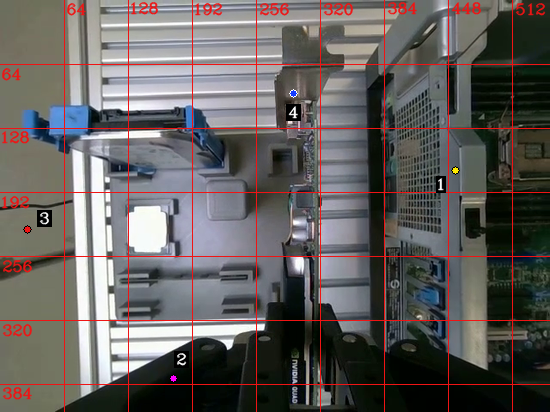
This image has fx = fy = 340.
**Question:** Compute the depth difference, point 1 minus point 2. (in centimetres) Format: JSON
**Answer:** {"value_cm": 13}

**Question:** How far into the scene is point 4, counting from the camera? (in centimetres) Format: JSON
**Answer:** {"value_cm": 16}

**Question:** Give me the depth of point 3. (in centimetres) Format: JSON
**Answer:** {"value_cm": 121}

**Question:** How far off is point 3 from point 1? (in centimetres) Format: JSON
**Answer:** {"value_cm": 142}

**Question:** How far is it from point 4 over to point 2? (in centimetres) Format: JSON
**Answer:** {"value_cm": 13}

